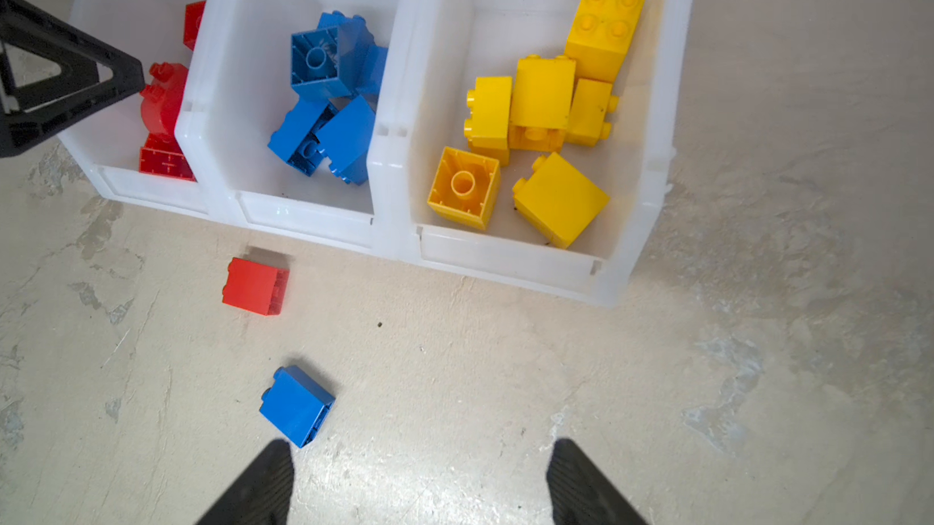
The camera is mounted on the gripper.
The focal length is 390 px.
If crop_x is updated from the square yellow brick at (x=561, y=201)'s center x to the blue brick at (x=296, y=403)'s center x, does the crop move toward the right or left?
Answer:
left
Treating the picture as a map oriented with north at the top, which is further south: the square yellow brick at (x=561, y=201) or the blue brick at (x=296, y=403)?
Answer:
the blue brick
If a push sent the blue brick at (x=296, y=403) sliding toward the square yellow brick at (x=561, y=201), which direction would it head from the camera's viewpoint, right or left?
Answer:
right
